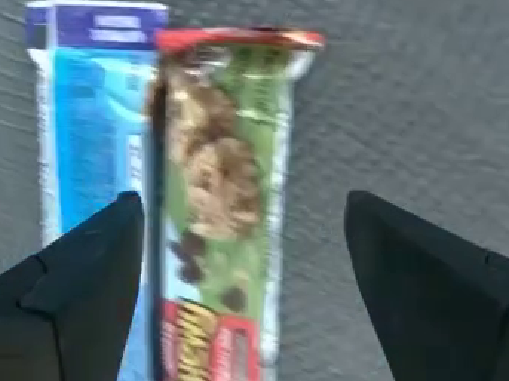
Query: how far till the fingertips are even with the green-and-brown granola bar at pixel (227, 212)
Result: Approx. 19 mm.
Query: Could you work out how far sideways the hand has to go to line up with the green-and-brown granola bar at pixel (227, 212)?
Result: Left by 6 mm.
